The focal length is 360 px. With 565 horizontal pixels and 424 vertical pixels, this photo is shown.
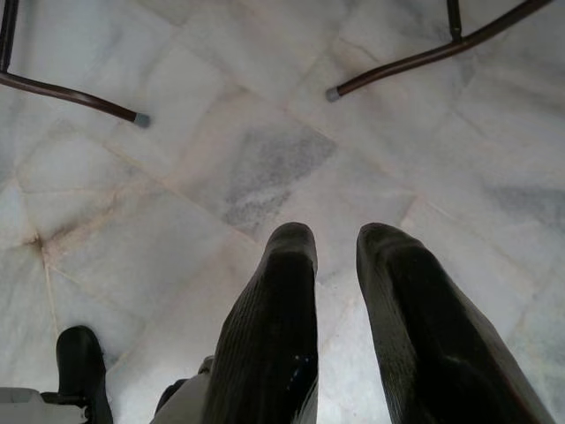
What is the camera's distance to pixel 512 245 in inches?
27.38

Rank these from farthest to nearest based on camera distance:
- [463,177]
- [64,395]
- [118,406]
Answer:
1. [463,177]
2. [118,406]
3. [64,395]

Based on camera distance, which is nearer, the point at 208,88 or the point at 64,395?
the point at 64,395

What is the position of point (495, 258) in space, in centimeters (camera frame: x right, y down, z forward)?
(40.6, 9.3, 69.0)

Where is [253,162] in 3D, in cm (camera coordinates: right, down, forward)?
(-6.4, -9.4, 71.2)

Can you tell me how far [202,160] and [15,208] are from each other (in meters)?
0.372

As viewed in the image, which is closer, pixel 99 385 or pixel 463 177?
pixel 99 385

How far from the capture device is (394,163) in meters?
0.720

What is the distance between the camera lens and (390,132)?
735 mm

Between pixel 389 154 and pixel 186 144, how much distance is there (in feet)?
1.347

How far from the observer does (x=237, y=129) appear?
2.378ft

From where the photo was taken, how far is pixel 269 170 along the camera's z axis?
71.0 cm

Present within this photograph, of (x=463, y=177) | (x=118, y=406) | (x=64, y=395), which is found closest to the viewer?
(x=64, y=395)

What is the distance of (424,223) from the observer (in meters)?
0.698

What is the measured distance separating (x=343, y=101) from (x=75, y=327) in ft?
2.216

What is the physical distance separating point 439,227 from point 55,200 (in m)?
0.751

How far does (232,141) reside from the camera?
2.360 ft

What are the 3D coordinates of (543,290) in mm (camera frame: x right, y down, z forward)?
(489, 152, 679)

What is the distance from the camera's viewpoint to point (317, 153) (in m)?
0.719

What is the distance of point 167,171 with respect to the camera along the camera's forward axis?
0.703 metres

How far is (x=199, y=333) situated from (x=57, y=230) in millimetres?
336

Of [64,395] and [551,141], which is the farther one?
[551,141]

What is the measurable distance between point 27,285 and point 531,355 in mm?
938
